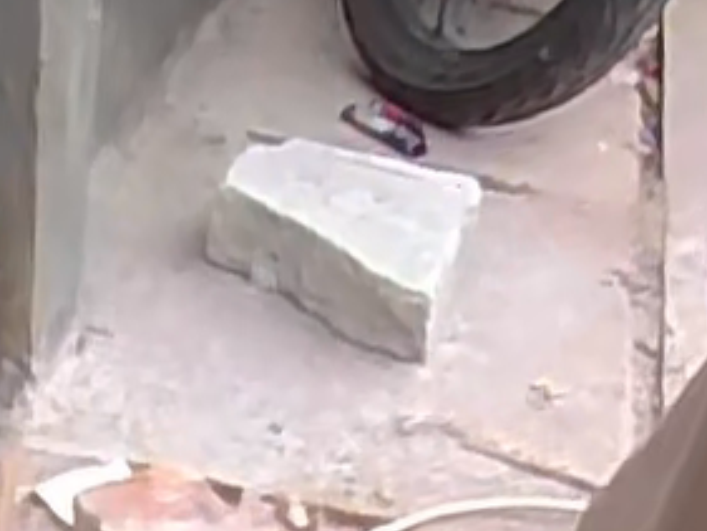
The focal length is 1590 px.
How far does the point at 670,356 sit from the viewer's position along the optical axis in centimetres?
127.5

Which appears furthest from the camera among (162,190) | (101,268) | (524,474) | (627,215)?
(627,215)

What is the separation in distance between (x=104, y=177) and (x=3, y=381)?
322 millimetres

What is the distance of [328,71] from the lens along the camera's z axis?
1.75 meters

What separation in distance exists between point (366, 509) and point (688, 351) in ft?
1.24

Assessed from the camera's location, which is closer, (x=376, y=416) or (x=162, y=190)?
(x=376, y=416)

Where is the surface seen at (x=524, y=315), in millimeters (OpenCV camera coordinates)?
(141, 41, 1318)

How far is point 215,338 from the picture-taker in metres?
1.17

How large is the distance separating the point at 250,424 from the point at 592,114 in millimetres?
727

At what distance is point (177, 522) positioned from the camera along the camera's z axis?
913 millimetres

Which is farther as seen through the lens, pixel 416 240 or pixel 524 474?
pixel 416 240

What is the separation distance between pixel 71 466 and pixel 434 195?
42.6cm

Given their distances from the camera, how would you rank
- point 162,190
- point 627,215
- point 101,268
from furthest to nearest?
point 627,215, point 162,190, point 101,268

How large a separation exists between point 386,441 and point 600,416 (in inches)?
6.90

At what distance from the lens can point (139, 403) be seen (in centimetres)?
108.7

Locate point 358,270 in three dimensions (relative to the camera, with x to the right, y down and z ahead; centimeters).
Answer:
(0.4, 0.4, 118.0)

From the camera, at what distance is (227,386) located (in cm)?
112.8

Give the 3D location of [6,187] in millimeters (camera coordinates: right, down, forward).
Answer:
(-214, -48, 982)

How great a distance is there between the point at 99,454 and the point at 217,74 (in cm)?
66.0

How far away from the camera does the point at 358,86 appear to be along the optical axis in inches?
68.51

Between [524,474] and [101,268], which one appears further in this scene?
[101,268]

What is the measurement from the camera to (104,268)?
1198mm

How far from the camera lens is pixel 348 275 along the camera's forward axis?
1.19 meters
